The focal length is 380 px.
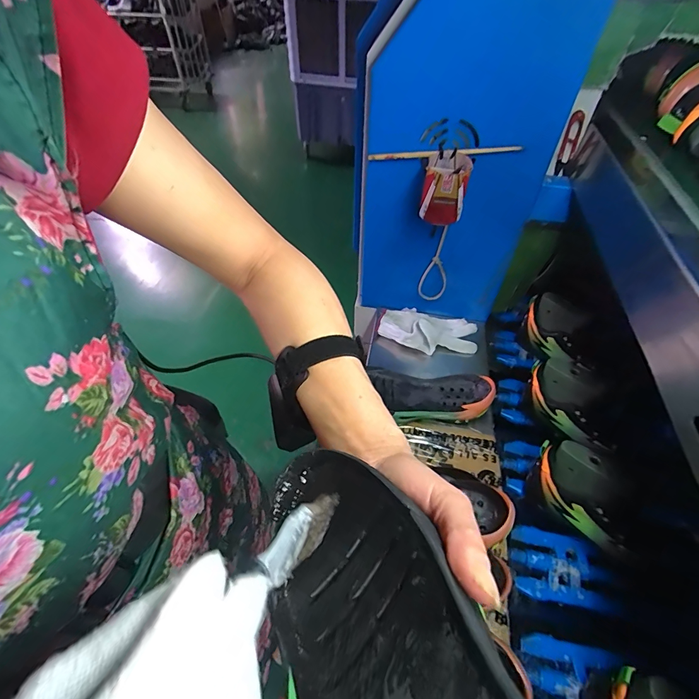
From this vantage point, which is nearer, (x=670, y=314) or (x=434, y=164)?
(x=670, y=314)

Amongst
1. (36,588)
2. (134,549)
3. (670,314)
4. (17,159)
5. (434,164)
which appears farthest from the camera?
(434,164)

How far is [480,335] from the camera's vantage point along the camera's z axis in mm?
787

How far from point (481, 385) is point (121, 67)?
621 millimetres

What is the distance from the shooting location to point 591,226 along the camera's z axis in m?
0.591

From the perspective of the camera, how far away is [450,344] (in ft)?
2.503

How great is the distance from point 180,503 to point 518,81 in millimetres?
887

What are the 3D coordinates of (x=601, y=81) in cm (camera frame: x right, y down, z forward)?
(35.2, -37.3, 53.8)

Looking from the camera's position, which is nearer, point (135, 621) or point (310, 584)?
point (135, 621)

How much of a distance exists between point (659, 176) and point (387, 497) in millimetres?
532

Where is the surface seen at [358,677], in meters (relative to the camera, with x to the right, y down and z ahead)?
(0.004, 0.148, 0.171)

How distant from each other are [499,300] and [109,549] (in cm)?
81.1

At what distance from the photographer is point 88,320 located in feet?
0.612

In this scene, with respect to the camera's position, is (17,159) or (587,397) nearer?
(17,159)

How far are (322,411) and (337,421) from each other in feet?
0.052

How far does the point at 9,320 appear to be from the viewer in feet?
0.489

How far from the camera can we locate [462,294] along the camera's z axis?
874 millimetres

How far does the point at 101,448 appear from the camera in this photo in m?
0.197

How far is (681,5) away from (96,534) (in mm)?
789

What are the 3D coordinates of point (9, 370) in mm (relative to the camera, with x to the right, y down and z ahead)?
(-133, 8, 149)

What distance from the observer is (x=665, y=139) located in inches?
19.91

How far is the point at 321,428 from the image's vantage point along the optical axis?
0.918 ft

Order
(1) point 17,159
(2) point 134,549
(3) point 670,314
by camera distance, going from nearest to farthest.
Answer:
(1) point 17,159 → (2) point 134,549 → (3) point 670,314
